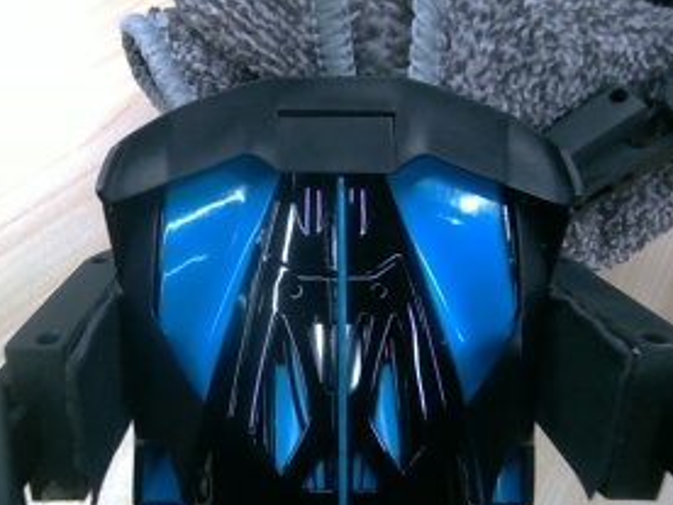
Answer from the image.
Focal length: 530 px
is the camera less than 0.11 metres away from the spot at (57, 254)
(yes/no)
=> no
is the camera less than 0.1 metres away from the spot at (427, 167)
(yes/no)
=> yes
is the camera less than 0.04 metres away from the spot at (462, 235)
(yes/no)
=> no
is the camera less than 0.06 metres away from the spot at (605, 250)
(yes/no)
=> no
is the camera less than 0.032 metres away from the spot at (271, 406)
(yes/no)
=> no
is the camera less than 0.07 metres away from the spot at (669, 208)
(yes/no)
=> no
